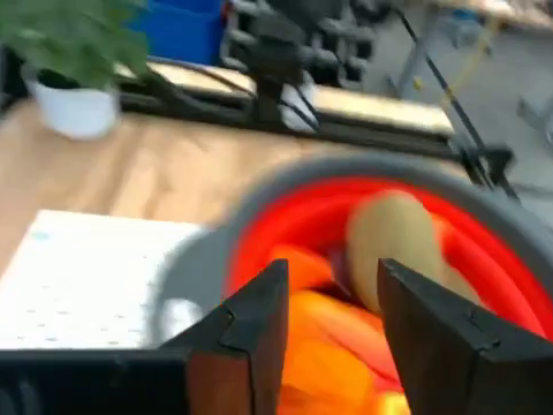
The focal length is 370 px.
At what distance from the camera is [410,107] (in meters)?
0.753

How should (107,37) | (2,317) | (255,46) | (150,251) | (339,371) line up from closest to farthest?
1. (339,371)
2. (2,317)
3. (150,251)
4. (107,37)
5. (255,46)

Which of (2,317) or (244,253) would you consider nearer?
(244,253)

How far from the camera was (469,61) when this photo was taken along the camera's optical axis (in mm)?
3437

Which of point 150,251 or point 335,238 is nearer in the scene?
point 335,238

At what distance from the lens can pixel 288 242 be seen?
0.735ft

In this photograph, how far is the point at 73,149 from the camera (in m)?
0.520

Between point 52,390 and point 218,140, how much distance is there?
571 mm

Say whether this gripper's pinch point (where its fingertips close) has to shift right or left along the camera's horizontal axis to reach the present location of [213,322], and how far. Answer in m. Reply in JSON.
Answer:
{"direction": "left", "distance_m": 0.027}

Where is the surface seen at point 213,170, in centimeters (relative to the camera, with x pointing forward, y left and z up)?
(53.8, 8.9, 5.4)

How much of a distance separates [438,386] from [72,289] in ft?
0.772

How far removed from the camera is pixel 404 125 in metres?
0.685

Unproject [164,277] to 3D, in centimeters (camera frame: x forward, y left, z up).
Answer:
(16.2, 4.8, -3.0)

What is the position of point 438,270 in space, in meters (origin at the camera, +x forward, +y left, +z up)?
(0.185, -0.083, -0.032)

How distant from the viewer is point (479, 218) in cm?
23.4

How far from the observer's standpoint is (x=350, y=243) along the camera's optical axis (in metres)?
0.211

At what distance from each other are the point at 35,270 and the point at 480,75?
12.706ft

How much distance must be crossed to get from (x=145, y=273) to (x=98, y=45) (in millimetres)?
270

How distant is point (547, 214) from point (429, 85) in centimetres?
135.6

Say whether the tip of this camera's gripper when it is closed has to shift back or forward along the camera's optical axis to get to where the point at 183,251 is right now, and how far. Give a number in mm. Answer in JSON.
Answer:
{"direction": "forward", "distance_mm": 65}

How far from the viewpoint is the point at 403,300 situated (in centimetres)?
8.2

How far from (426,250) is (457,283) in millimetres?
57

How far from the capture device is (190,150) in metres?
0.560

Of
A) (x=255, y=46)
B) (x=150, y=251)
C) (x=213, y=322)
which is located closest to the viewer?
(x=213, y=322)

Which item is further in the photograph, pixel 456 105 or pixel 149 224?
pixel 456 105

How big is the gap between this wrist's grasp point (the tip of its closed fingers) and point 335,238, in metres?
0.133

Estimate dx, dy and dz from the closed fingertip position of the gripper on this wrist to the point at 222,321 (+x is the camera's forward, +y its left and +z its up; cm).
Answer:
(-4.2, 2.6, -0.1)
